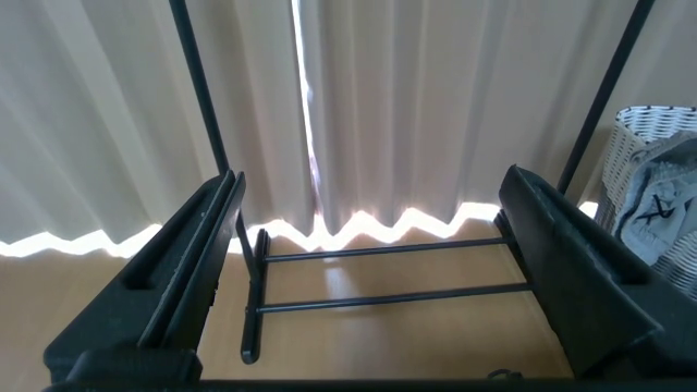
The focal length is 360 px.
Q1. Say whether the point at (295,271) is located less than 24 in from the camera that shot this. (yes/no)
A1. no

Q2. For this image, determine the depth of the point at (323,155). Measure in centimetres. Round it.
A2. 92 cm, roughly.

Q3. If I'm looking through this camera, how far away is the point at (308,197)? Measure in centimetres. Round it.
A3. 102 cm from the camera.

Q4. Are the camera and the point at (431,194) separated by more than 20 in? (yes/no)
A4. yes

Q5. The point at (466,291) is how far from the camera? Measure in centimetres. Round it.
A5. Roughly 95 cm from the viewpoint.

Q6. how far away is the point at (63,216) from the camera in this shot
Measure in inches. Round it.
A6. That's 42 in.

